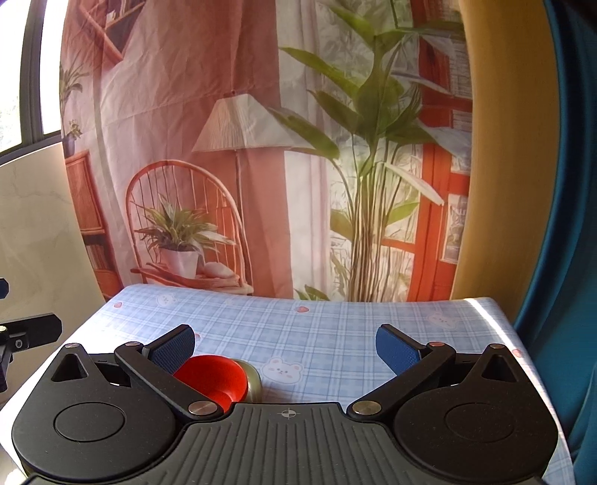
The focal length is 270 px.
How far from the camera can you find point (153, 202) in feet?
2.398

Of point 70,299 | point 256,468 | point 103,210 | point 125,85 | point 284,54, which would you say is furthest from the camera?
point 70,299

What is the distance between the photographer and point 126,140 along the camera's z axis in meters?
0.670

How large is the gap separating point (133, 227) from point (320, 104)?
671 mm

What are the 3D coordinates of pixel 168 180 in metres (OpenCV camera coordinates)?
(-0.310, -0.209, 0.682)

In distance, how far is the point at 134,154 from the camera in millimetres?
681

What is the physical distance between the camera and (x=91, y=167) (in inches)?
29.56

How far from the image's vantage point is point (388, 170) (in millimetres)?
517

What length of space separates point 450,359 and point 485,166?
572 mm

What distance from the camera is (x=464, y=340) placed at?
1.404 ft

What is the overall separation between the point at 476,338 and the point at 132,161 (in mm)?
959

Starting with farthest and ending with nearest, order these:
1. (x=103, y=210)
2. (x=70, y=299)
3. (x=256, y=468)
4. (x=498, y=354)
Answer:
(x=70, y=299) > (x=103, y=210) > (x=498, y=354) > (x=256, y=468)

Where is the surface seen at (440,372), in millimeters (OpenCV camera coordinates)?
(48, 35, 71)

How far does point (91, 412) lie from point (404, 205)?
0.593 meters

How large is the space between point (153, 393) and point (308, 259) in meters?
0.617

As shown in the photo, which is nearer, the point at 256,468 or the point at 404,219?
the point at 256,468

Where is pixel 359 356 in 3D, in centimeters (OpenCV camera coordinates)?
(12.9, 16.7, 44.4)

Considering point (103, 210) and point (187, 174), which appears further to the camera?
point (103, 210)

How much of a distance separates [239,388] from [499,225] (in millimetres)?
632

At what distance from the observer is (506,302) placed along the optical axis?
578 millimetres

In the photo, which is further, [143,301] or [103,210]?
[103,210]

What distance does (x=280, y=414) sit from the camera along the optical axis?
0.054m

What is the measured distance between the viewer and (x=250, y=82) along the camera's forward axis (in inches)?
20.28
